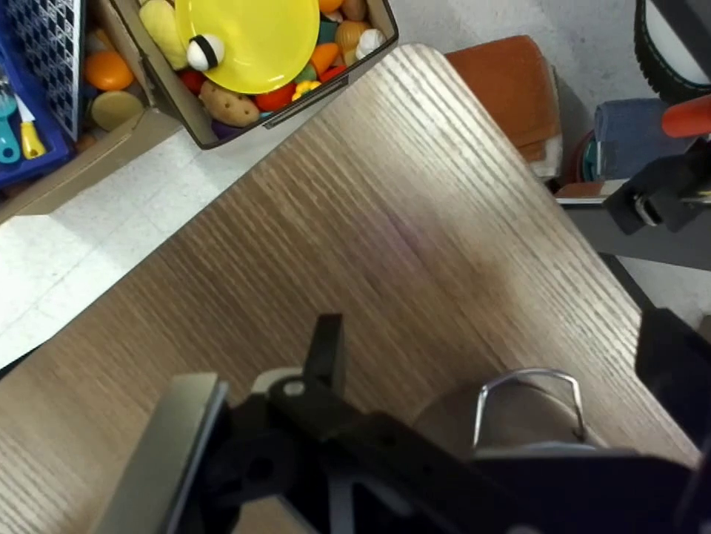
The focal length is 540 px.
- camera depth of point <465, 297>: 22.4 centimeters
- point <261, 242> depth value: 22.3 centimeters
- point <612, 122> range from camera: 72.9 centimeters
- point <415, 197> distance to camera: 21.9 centimeters
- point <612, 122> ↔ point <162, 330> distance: 70.1 centimeters
